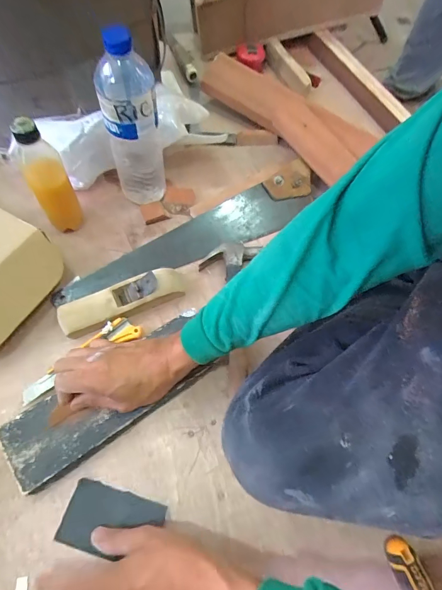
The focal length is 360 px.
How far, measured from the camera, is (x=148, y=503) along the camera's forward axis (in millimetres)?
428

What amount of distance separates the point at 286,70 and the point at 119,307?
709 millimetres

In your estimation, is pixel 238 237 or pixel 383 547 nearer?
pixel 383 547

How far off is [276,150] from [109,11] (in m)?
0.362

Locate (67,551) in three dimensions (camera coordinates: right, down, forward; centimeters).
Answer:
(-17.3, 28.8, 40.0)

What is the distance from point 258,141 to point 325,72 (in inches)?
10.18

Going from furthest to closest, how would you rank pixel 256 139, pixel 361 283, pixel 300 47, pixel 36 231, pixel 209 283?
pixel 300 47
pixel 256 139
pixel 209 283
pixel 36 231
pixel 361 283

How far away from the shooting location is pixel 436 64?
4.046 feet

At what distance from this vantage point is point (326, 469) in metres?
0.337

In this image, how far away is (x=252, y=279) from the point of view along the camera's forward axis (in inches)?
14.46

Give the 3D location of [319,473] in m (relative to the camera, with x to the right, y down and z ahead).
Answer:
(0.093, 0.169, 0.336)

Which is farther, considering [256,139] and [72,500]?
[256,139]

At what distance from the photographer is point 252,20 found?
2.447 ft

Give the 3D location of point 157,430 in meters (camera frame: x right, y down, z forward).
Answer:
(-0.083, 0.178, 0.466)

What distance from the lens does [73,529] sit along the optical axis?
0.410m

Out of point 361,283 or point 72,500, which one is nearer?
point 361,283

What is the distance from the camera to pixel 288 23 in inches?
30.28

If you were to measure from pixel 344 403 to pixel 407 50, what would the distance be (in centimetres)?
139.7

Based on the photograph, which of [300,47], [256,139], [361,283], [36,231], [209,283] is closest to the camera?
[361,283]

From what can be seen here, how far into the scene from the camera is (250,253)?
22.81 inches

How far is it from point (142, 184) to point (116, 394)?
33.3 cm

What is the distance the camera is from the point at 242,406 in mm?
376

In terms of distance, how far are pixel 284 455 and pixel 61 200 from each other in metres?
0.458
